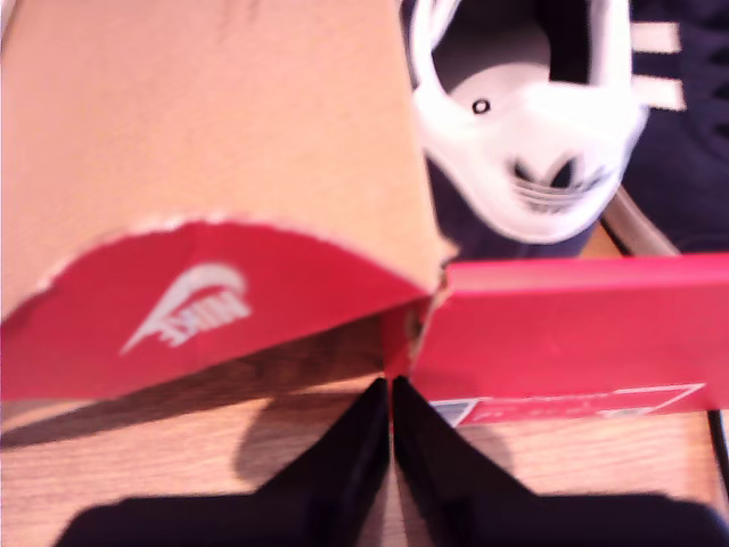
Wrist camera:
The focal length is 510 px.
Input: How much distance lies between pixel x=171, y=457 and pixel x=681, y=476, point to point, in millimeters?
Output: 181 millimeters
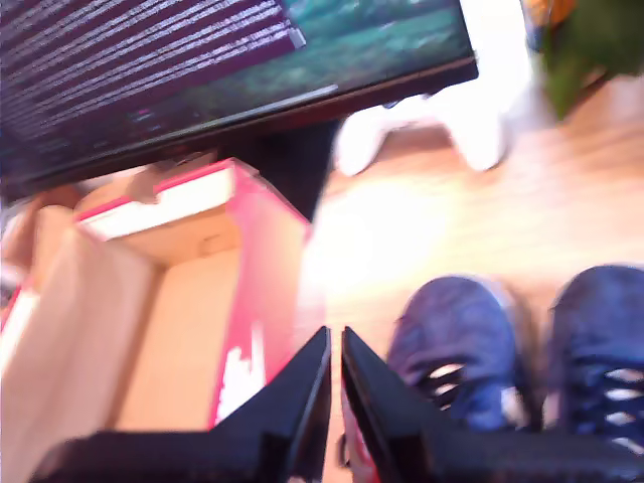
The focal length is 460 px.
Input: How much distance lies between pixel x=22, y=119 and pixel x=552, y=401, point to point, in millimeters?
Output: 508 millimeters
